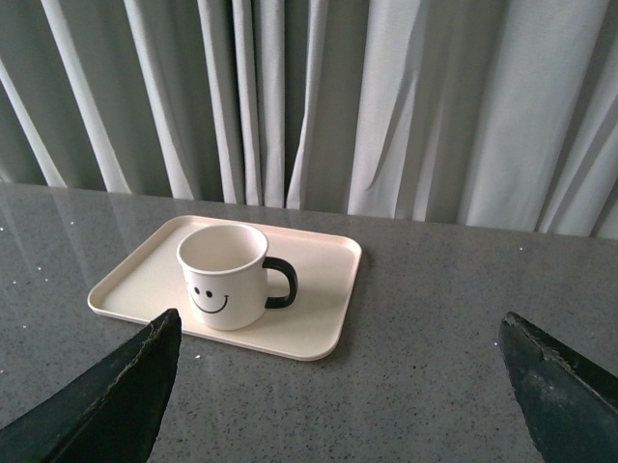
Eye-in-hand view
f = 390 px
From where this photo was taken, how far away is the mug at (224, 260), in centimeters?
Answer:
Maybe 46.1 cm.
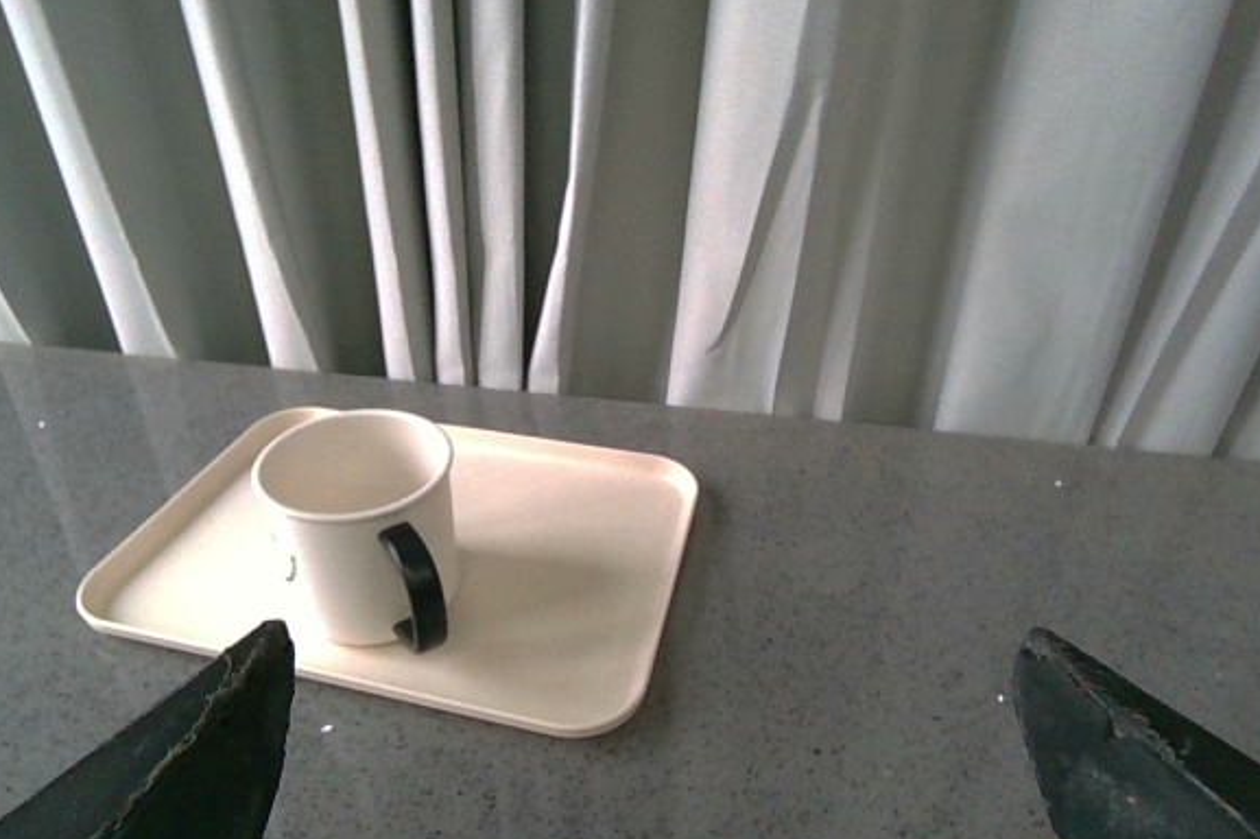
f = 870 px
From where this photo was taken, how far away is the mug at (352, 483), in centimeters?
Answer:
Maybe 46.5 cm.
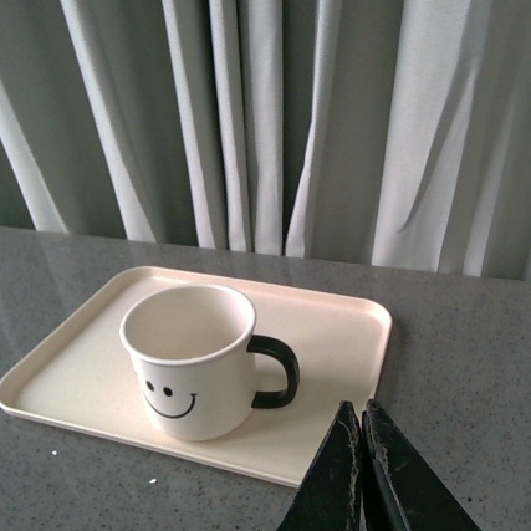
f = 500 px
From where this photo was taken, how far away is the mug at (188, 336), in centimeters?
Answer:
Maybe 40.4 cm.
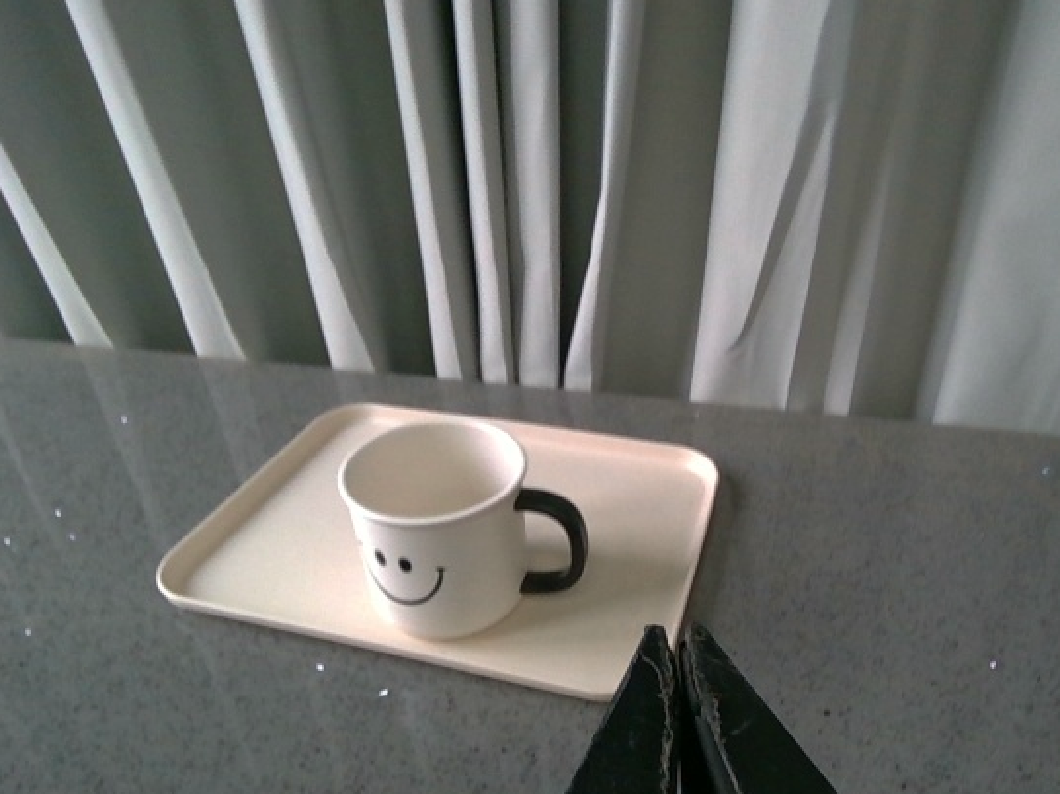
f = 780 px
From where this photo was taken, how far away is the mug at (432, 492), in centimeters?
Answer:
Maybe 45.1 cm.
